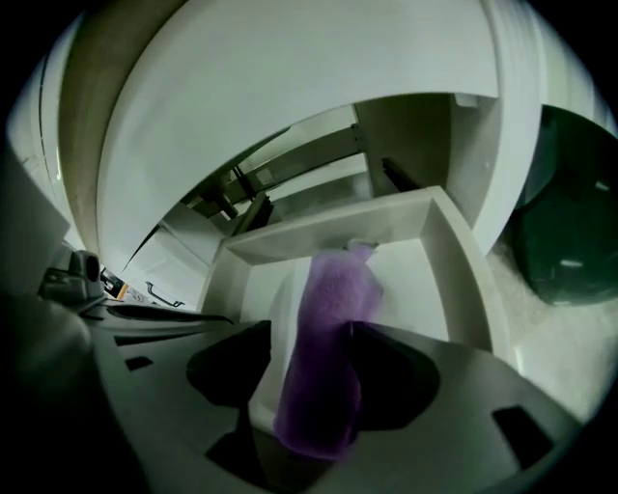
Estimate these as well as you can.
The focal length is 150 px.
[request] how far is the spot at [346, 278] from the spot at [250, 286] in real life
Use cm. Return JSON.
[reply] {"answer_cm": 14}
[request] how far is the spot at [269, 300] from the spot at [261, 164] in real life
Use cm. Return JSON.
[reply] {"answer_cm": 46}
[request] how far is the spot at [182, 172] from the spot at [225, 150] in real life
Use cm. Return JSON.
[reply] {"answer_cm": 4}
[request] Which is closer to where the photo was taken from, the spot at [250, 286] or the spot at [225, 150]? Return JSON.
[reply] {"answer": "spot at [225, 150]"}
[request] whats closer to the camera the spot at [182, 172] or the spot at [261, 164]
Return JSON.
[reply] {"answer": "spot at [182, 172]"}
